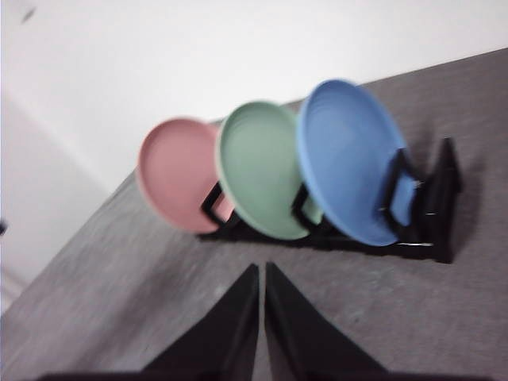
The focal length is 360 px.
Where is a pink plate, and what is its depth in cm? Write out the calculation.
Location: (175, 171)
Edges: (177, 119), (177, 226)
Apparent size = 226 - 119 = 107 px
Real size ~ 18.0 cm
Distance from the camera = focal length * real size / apparent size = 360 * 18.0 / 107 = 60.6 cm
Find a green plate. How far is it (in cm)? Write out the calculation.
Location: (259, 178)
Edges: (251, 103), (265, 234)
Apparent size = sqrt((265 - 251)**2 + (234 - 103)**2) = 132 px
Real size ~ 18.0 cm
Distance from the camera = focal length * real size / apparent size = 360 * 18.0 / 132 = 49.1 cm
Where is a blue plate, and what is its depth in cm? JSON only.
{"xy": [350, 139], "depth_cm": 43.6}
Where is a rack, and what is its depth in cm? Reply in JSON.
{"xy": [424, 240], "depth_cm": 39.0}
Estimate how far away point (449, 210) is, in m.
0.41
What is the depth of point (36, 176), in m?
1.45
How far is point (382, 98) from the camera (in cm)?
68.1
